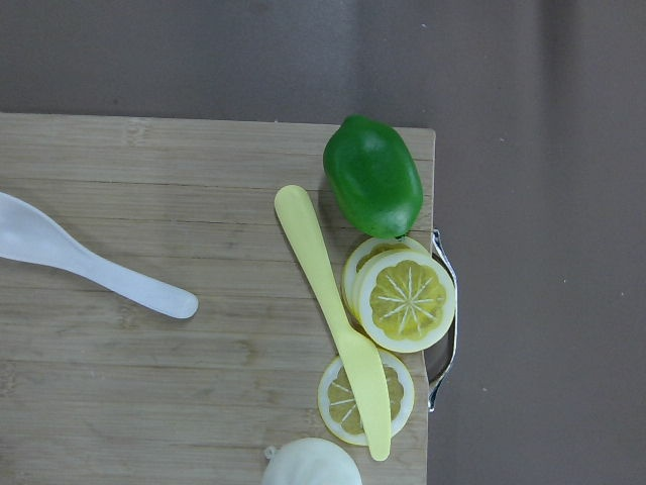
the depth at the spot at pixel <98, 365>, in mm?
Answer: Its depth is about 287 mm.
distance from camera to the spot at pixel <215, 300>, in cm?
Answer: About 28.9 cm.
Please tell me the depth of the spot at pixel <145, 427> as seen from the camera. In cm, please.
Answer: Around 28.6 cm.
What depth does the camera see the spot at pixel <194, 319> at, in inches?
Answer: 11.4 in or so.
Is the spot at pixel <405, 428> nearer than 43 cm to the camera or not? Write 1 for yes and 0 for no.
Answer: 1
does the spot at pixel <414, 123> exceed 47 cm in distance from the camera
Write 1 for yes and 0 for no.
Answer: 0
